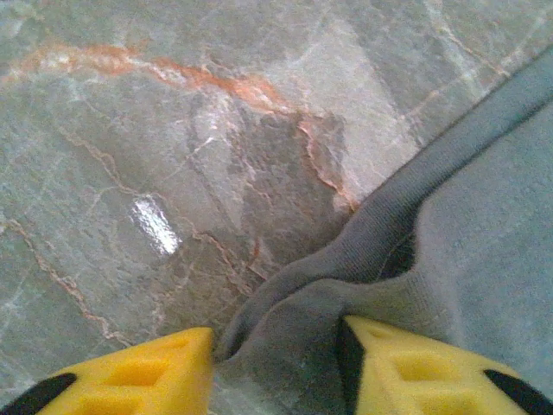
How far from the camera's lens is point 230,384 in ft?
0.317

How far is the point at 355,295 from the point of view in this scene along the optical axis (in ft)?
0.268

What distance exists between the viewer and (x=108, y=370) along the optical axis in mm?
67

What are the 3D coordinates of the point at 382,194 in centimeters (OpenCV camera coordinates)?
(2.8, -0.3, 8.7)

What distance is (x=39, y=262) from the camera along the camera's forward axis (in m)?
0.094

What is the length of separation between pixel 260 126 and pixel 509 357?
89 mm

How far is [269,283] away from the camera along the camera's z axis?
0.091 metres

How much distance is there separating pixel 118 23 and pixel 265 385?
0.329 ft

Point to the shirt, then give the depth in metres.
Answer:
(484, 216), 0.085 metres

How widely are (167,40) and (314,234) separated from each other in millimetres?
61

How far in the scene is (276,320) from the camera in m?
0.086

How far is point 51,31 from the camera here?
0.084m

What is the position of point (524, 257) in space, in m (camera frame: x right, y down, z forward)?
(0.065, 0.013, 0.086)

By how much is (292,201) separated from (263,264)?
19mm

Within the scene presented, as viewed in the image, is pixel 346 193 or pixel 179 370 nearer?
pixel 179 370

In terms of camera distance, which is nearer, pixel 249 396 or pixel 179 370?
pixel 179 370

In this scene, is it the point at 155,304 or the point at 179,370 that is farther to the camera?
the point at 155,304

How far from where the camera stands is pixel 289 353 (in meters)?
0.088
